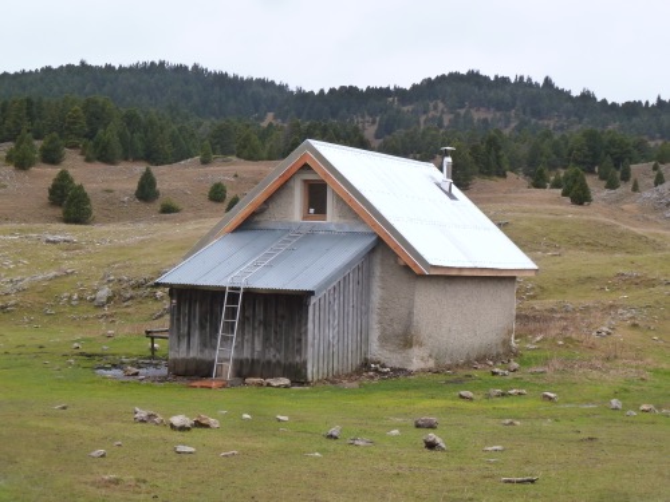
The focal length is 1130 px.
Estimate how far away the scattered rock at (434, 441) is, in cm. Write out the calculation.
Edge pixels: (423, 442), (443, 442)
True span ≈ 32.1 cm
Apparent span = 443 - 423 = 20 px
Distance = focal length · true span / apparent span = 1130 · 32.1 / 20 = 1813.7 cm
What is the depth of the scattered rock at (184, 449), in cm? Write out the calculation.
Edge pixels: (174, 449), (196, 449)
True span ≈ 30.9 cm
Apparent span = 196 - 174 = 22 px
Distance = focal length · true span / apparent span = 1130 · 30.9 / 22 = 1587.1 cm
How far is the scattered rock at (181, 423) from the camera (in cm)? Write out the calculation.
Edge pixels: (168, 423), (193, 423)
True span ≈ 39.5 cm
Apparent span = 193 - 168 = 25 px
Distance = focal length · true span / apparent span = 1130 · 39.5 / 25 = 1785.4 cm
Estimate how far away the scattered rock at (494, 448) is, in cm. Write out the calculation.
Edge pixels: (482, 449), (504, 448)
True span ≈ 32.8 cm
Apparent span = √((504 - 482)² + (449 - 448)²) = 22 px
Distance = focal length · true span / apparent span = 1130 · 32.8 / 22 = 1684.7 cm
